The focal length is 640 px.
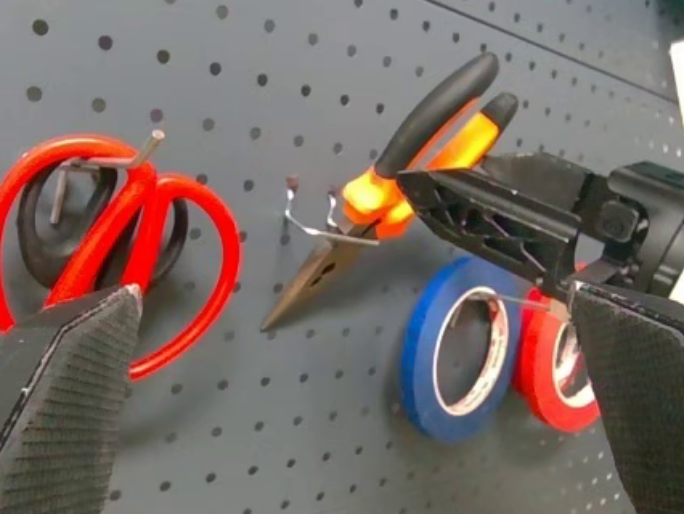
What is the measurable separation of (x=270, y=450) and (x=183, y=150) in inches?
6.23

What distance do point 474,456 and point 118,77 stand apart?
1.060ft

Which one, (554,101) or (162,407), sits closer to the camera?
(162,407)

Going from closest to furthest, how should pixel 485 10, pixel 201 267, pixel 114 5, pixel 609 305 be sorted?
1. pixel 609 305
2. pixel 114 5
3. pixel 201 267
4. pixel 485 10

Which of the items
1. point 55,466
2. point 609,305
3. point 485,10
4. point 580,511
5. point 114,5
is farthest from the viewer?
point 580,511

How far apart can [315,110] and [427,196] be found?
3.08 inches

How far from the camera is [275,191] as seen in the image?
0.938 feet

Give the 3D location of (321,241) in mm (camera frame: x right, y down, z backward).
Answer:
(-10, -7, -288)

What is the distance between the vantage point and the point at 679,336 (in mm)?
81

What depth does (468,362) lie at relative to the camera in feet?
1.302

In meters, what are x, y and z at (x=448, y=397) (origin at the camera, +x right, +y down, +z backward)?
(0.064, 0.085, -0.391)

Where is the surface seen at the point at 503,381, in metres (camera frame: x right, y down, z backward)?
(0.100, 0.078, -0.405)

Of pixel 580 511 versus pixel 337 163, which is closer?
pixel 337 163

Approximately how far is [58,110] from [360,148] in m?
0.144

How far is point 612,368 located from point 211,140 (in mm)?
202

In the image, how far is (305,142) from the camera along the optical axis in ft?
0.957

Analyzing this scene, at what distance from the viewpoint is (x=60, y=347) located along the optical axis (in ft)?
0.244

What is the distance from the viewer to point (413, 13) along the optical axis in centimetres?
31.9

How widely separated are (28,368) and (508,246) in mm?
185

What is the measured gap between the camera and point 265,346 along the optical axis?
0.987 feet

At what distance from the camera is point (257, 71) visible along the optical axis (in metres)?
0.270

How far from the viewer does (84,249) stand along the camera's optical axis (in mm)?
202

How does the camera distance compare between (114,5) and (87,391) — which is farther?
(114,5)
